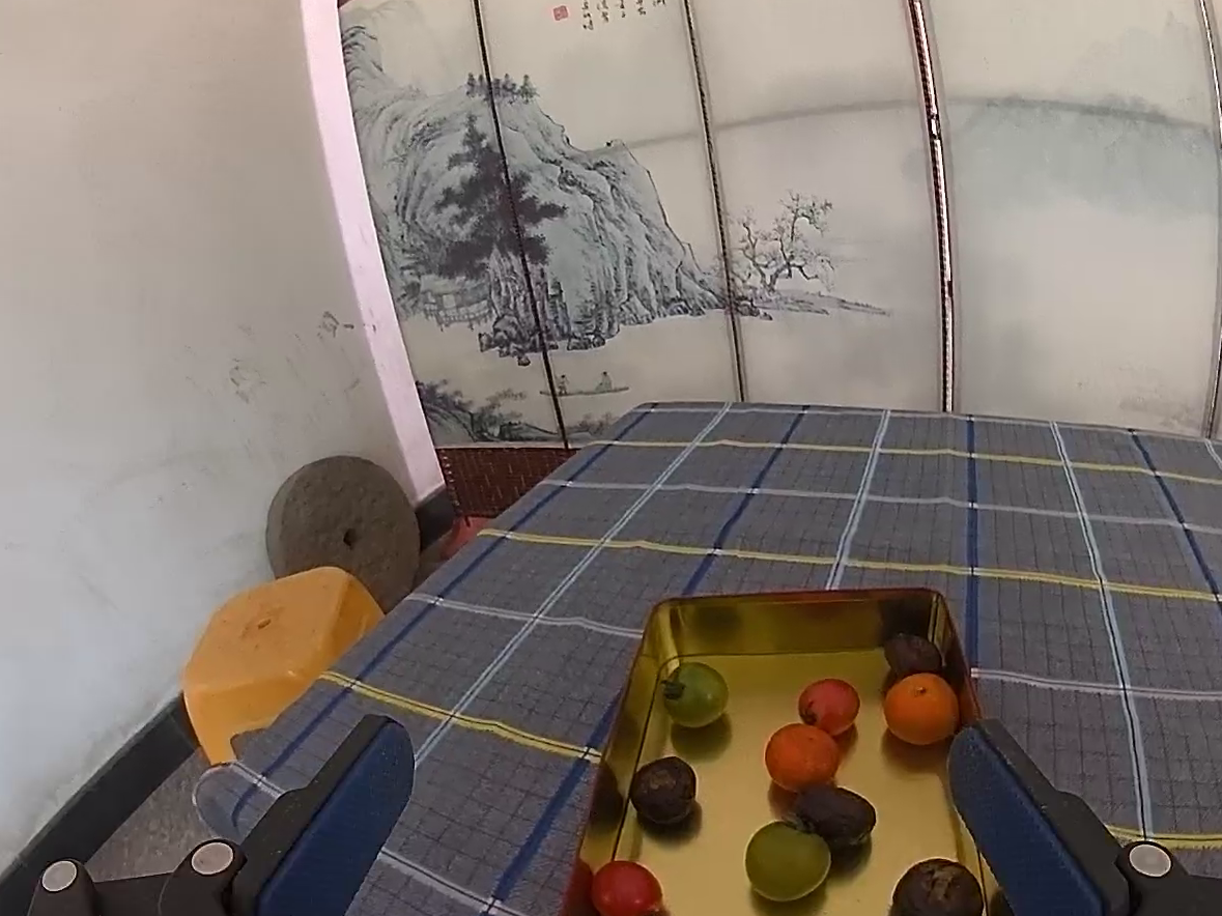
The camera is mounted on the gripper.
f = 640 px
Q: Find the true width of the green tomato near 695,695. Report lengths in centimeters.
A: 3.6 cm
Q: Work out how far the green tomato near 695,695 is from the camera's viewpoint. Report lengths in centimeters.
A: 34.0 cm
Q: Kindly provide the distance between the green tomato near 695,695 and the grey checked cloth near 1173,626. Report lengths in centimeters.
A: 33.7 cm
